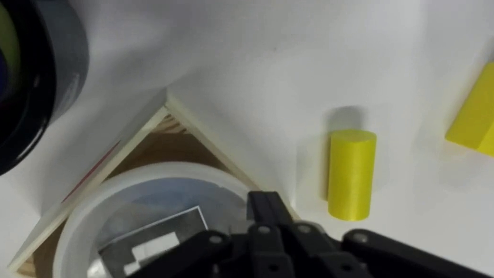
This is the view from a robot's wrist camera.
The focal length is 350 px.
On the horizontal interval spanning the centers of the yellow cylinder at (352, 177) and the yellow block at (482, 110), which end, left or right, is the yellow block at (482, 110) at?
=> right
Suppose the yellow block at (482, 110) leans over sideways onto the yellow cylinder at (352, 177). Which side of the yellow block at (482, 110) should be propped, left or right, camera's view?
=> left
